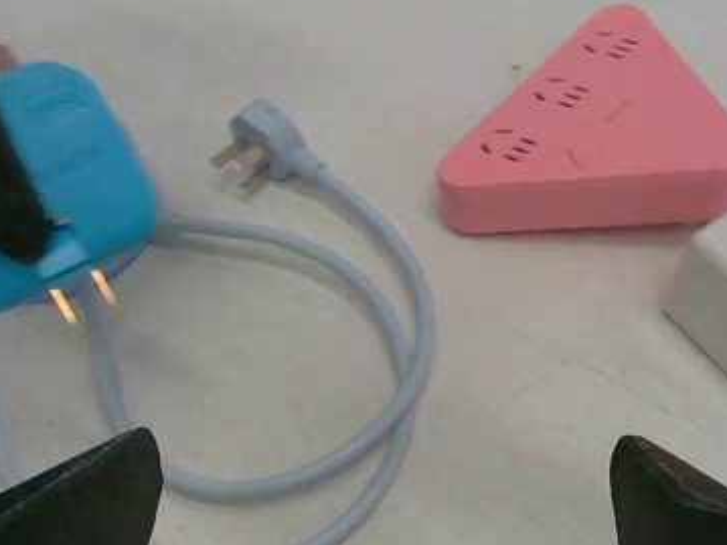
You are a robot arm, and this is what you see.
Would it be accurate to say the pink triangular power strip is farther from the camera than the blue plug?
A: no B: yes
B: yes
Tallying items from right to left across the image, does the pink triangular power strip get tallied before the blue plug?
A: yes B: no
A: yes
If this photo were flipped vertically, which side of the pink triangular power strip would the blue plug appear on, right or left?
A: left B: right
A: left
